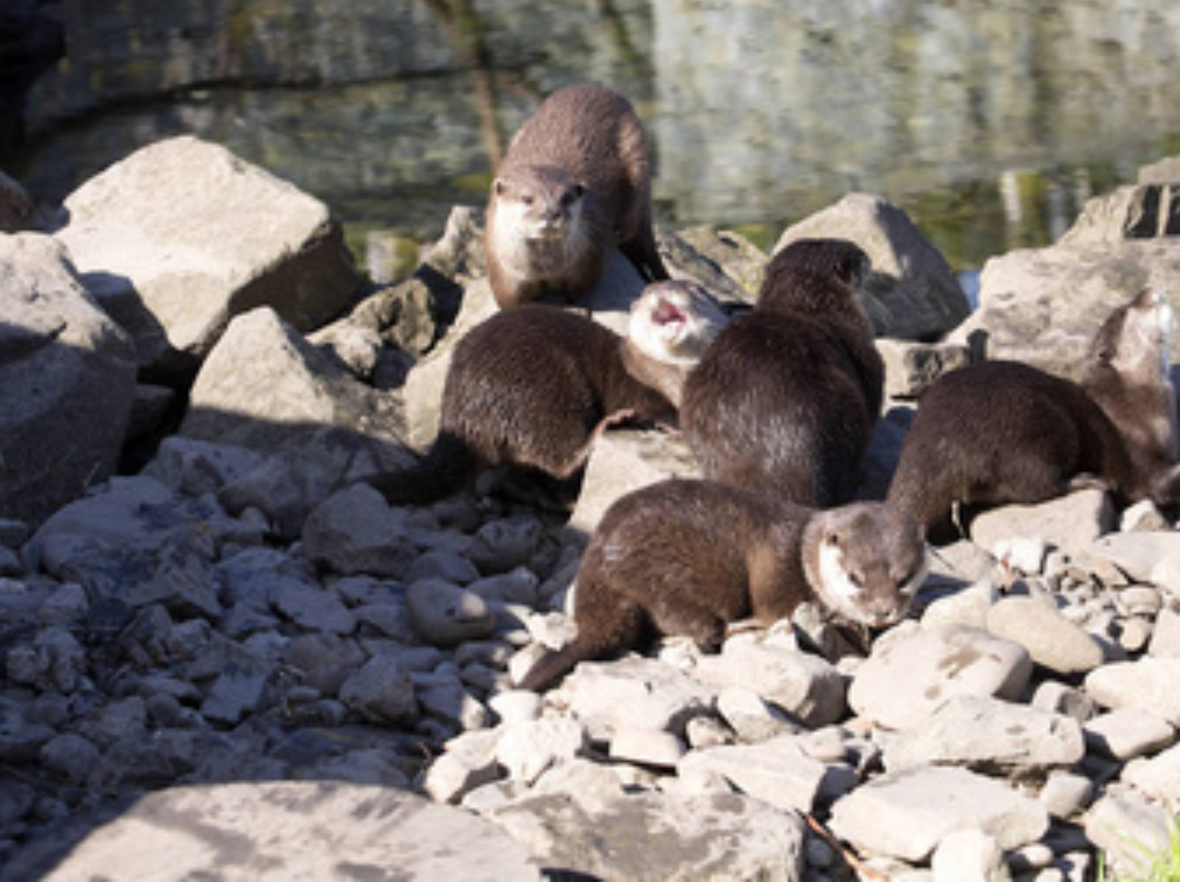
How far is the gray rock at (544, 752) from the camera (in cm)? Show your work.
Edge pixels: (495, 748), (583, 748)
True size ≈ 17.2 cm
Apparent size = 583 - 495 = 88 px
Focal length ≈ 4070 px
Depth = focal length · true size / apparent size = 4070 · 17.2 / 88 = 795.5 cm
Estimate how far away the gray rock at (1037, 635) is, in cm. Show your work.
Edge pixels: (998, 600), (1095, 668)
True size ≈ 25.5 cm
Apparent size = √((1095 - 998)² + (668 - 600)²) = 118 px
Depth = focal length · true size / apparent size = 4070 · 25.5 / 118 = 879.5 cm
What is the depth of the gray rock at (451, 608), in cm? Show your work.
Edge pixels: (406, 617), (497, 617)
True size ≈ 20.7 cm
Apparent size = 497 - 406 = 91 px
Depth = focal length · true size / apparent size = 4070 · 20.7 / 91 = 925.8 cm
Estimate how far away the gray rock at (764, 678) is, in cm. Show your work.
Edge pixels: (703, 657), (843, 715)
True size ≈ 31.6 cm
Apparent size = √((843 - 703)² + (715 - 657)²) = 152 px
Depth = focal length · true size / apparent size = 4070 · 31.6 / 152 = 846.1 cm
